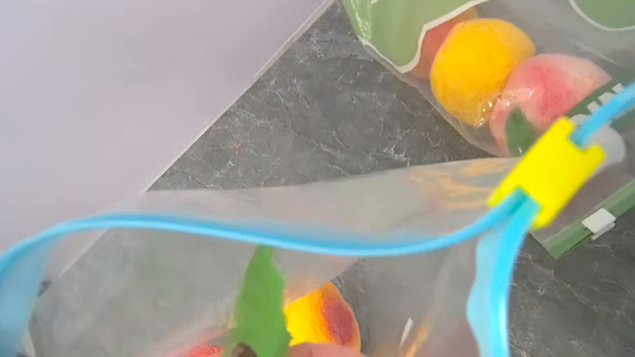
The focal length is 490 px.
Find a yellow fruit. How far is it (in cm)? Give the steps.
Pixel: (485, 46)
Endpoints: (443, 41), (504, 85)
Apparent span = sqrt((504 - 443)**2 + (85 - 41)**2) = 75 px
True span ~ 5.7 cm
Depth = focal length * true span / apparent span = 490 * 5.7 / 75 = 37.2 cm
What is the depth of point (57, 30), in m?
0.487
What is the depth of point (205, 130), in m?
0.571
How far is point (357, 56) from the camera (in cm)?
51.0
